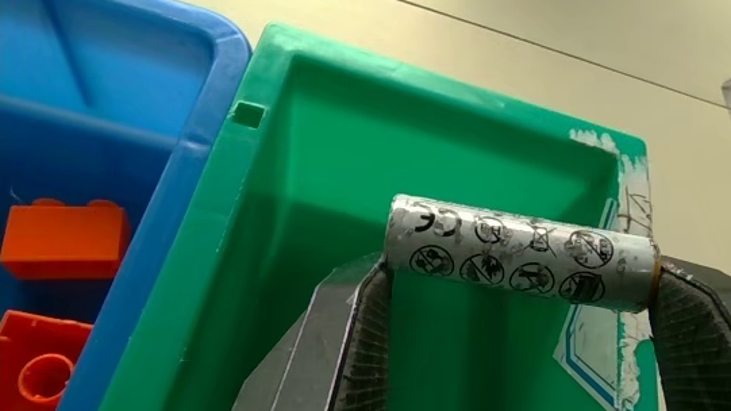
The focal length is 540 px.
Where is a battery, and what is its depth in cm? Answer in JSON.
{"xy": [520, 257], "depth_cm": 9.5}
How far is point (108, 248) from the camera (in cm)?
16.1
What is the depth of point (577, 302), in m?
0.098
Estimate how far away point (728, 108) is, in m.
0.339
